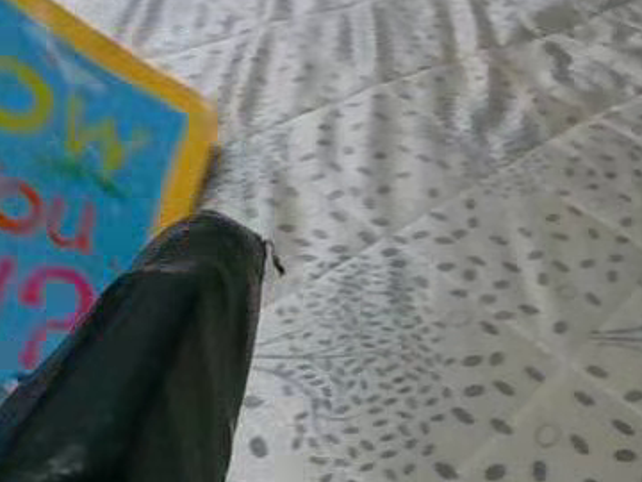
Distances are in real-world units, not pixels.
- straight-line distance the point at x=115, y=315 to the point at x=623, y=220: 34 centimeters
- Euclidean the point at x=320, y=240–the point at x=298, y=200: 3 centimeters
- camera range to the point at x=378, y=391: 26 centimeters
